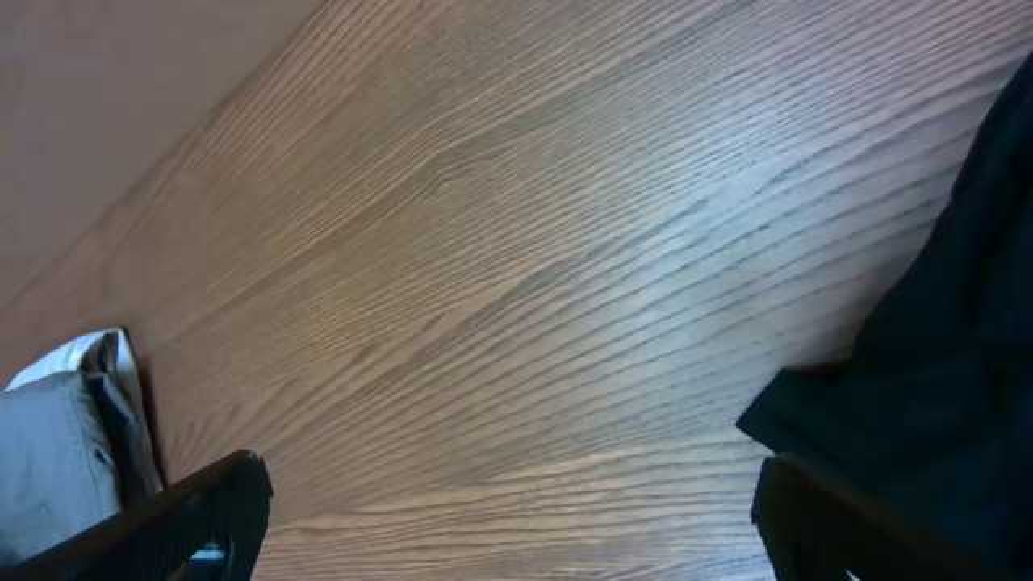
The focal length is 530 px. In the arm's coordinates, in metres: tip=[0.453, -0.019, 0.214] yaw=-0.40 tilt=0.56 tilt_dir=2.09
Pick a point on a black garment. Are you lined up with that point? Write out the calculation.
Black garment: at (935, 355)
Where the gripper would land: (692, 315)
Offset right in the picture ≈ 0.106 m
Offset up in the picture ≈ -0.007 m
Picture right, in the arm's axes = (cos(yaw), sin(yaw)) = (cos(-0.40), sin(-0.40)) = (0.921, -0.389)
Picture up, in the arm's axes = (-sin(yaw), cos(yaw)) = (0.389, 0.921)
Move = offset right * picture right + offset up * picture up = 0.106 * (0.921, -0.389) + (-0.007) * (0.389, 0.921) = (0.095, -0.048) m
Goal = tip + move = (0.453, -0.019) + (0.095, -0.048) = (0.548, -0.067) m
Length of the move = sqrt(0.095^2 + (-0.048)^2) = 0.106 m
Lined up (within 0.02 m)? 0.106 >= 0.02, so no
